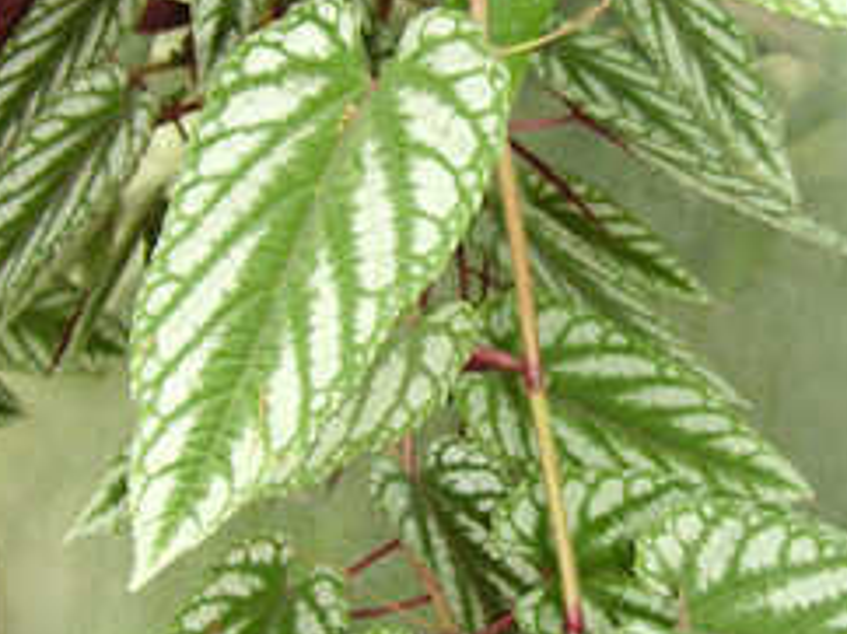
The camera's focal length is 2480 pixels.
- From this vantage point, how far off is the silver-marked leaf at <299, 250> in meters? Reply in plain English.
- That's 0.57 m.
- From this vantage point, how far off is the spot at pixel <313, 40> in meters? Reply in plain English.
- That's 0.61 m.
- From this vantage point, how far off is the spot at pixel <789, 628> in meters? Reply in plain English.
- That's 0.66 m.
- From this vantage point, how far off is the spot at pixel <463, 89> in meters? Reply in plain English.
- That's 0.59 m.
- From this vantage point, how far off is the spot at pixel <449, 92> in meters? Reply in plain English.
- That's 0.59 m.
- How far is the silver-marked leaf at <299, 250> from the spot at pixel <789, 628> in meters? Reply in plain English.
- Best guess: 0.18 m.
